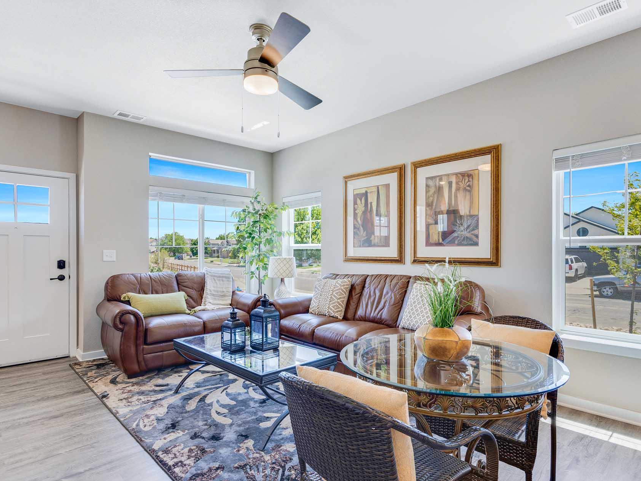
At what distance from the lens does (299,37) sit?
2.20 metres

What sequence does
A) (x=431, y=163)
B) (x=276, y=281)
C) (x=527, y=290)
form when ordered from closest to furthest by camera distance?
(x=527, y=290), (x=431, y=163), (x=276, y=281)

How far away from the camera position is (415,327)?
3402 mm

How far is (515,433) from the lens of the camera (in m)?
1.68

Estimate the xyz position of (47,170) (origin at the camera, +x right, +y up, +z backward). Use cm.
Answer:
(-307, 77, -439)

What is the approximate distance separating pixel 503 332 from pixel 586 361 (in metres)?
1.28

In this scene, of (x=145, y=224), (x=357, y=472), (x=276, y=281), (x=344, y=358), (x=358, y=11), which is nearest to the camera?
(x=357, y=472)

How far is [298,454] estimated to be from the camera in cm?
134

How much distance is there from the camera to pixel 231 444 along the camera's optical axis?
236 cm

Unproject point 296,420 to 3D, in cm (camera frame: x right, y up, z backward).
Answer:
(-8, -63, -130)

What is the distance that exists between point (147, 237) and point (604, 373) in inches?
191

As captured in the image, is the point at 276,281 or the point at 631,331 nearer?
the point at 631,331

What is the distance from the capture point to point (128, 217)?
4654 mm

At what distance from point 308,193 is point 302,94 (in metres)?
2.66

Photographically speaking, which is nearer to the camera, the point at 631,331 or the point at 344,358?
the point at 344,358

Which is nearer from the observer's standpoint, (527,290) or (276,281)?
(527,290)

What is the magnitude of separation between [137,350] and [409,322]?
8.56ft

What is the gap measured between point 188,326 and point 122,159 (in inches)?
87.4

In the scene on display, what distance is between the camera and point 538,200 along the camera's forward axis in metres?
3.14

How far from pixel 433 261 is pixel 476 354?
2.12 metres

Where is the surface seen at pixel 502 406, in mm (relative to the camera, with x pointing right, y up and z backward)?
(685, -625, -1380)

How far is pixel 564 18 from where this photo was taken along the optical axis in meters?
2.54

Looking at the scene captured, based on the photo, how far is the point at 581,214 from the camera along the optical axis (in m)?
2.97
